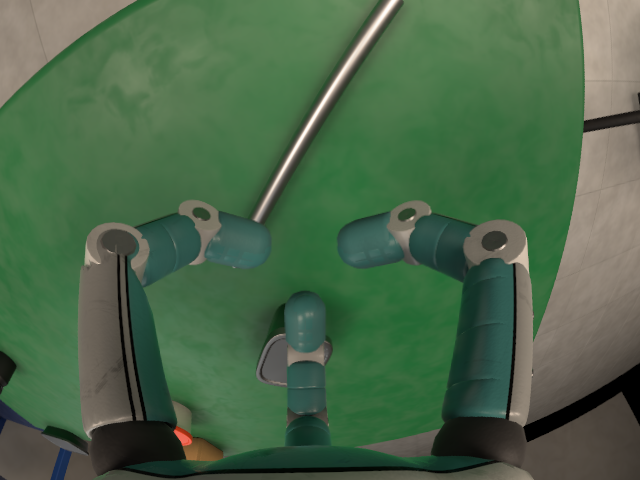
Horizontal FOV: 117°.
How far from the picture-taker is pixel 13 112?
7.31 inches

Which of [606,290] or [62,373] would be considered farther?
[606,290]

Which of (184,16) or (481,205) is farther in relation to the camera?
(481,205)

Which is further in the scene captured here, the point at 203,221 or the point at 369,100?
the point at 369,100

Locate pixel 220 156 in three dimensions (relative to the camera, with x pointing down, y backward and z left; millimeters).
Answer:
(-67, -238, 80)

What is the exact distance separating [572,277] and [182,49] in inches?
88.72

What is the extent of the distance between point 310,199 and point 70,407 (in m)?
0.84

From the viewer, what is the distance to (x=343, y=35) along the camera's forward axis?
19.0 cm

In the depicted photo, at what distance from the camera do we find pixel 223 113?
0.22 metres

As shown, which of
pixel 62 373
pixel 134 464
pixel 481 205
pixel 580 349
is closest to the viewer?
pixel 134 464

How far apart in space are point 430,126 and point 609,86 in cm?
157.7

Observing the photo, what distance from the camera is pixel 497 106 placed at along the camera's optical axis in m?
0.22

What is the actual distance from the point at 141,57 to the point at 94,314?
224 mm

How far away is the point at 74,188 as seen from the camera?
240 mm

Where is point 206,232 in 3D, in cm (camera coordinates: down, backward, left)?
(-0.2, -9.5, 3.6)

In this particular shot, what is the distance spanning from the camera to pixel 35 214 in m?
0.25

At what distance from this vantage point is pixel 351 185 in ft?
0.85

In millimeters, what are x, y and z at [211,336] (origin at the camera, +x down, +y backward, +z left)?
(120, -361, 135)

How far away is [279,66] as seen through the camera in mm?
202

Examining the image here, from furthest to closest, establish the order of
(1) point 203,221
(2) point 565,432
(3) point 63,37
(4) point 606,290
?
(2) point 565,432 > (4) point 606,290 > (3) point 63,37 > (1) point 203,221

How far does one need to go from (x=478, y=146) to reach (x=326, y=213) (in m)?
0.15

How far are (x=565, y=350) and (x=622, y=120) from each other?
2441 mm

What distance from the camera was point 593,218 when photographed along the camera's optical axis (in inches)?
51.70
